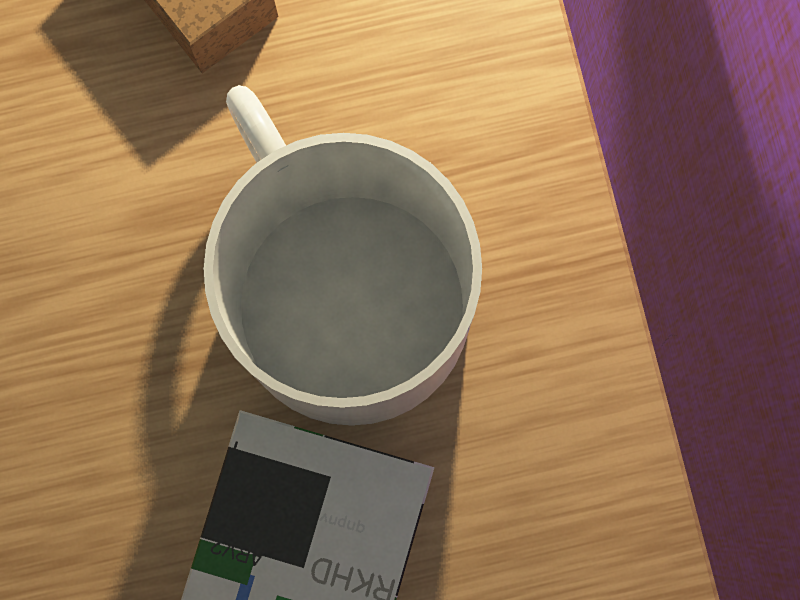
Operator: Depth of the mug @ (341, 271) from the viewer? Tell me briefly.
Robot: Roughly 57.7 cm.
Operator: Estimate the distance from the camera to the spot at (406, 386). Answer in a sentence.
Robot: The camera is 48.5 cm from the spot at (406, 386).
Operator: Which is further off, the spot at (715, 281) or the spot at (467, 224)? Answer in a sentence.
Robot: The spot at (715, 281) lies farther out.
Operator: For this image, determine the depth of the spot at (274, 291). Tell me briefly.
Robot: Looks like 57.6 cm.
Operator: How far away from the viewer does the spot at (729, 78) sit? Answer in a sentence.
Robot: It's roughly 62.1 cm from the lens.
